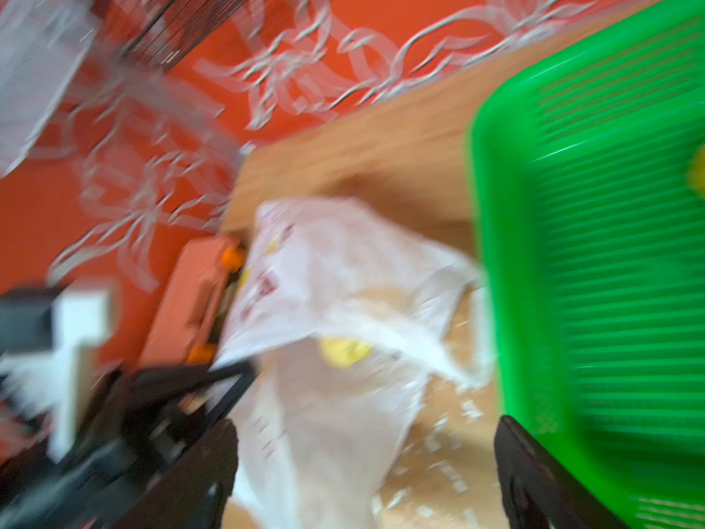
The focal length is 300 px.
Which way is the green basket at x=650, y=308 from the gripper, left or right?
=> right
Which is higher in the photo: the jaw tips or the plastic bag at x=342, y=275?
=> the plastic bag at x=342, y=275
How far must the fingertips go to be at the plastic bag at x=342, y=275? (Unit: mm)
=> about 188mm
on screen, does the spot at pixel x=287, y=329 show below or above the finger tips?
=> above
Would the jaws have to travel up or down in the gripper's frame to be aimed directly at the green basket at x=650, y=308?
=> down
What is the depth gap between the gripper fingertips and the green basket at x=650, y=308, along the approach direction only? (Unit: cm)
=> about 15.4cm
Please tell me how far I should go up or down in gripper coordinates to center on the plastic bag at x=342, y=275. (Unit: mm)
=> 46mm down
